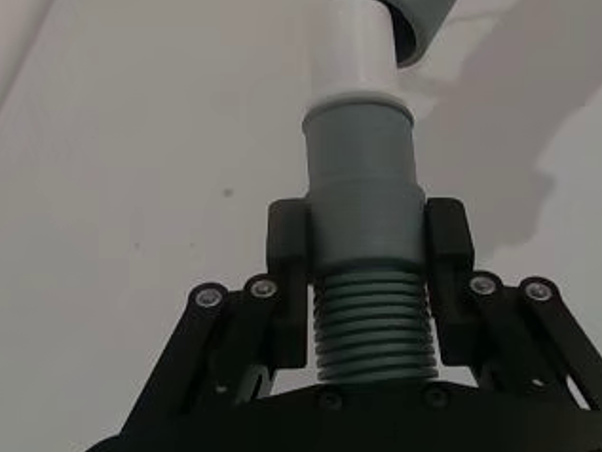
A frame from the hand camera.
> camera to pixel (x=557, y=166) distance pls
Options: 28.3 in | 8.1 in | 18.7 in | 12.3 in
12.3 in
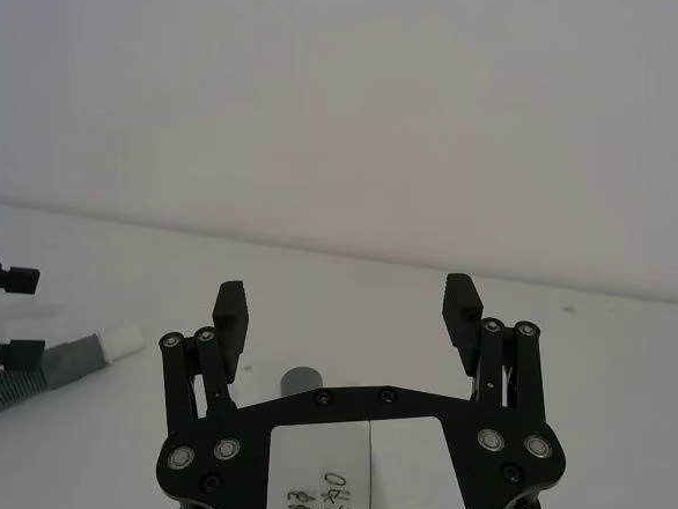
> camera to pixel (x=360, y=147) distance pls
Options: 4.8 in | 8.5 in | 14.9 in | 2.7 in
14.9 in
